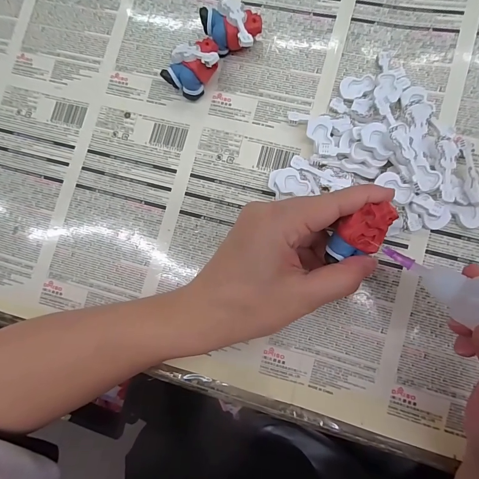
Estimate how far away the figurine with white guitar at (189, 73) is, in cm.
25.3
